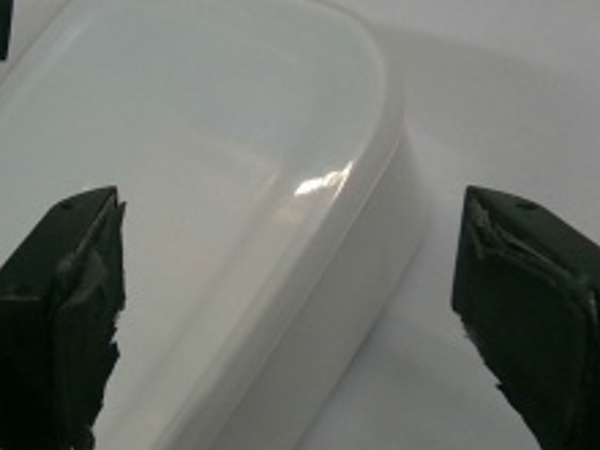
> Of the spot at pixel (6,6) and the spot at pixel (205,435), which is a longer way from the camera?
The spot at pixel (6,6)
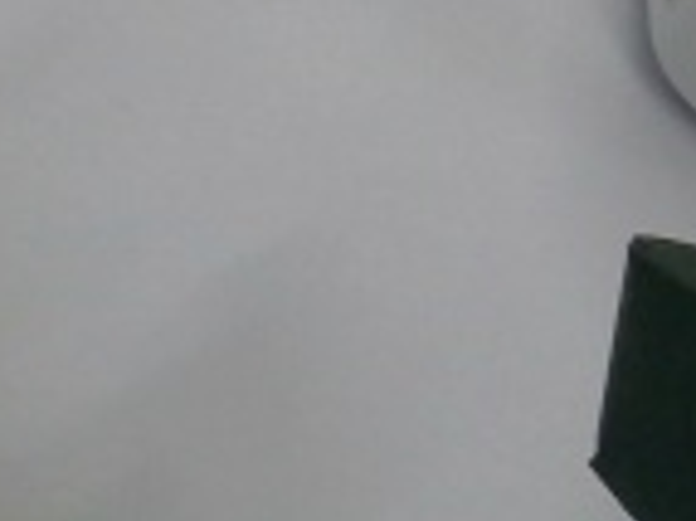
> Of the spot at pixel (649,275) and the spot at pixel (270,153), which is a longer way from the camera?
The spot at pixel (270,153)
